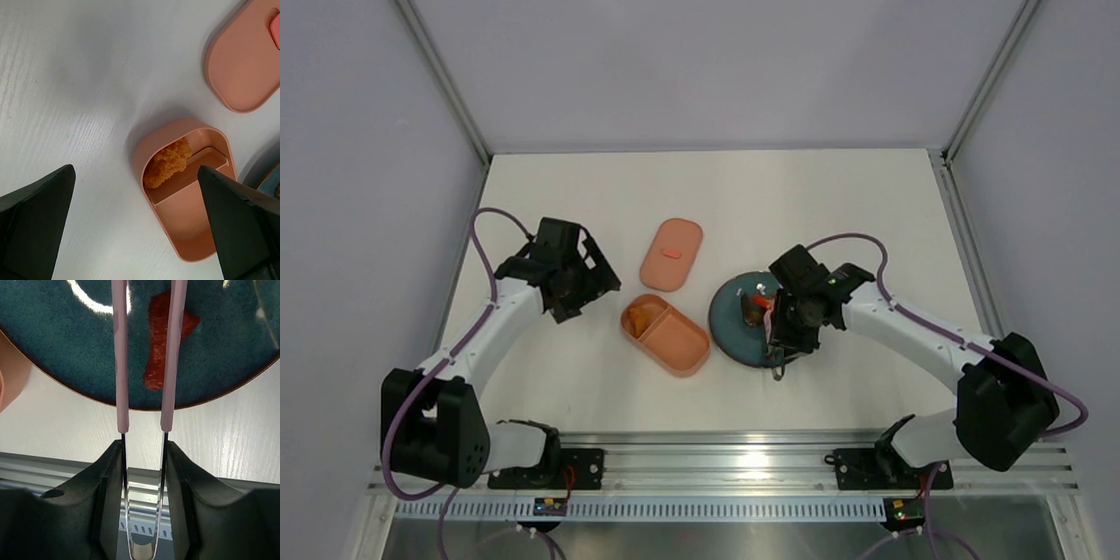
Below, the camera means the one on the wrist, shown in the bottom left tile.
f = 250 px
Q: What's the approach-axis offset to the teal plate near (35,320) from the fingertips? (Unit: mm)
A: 85
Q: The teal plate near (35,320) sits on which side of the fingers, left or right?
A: left
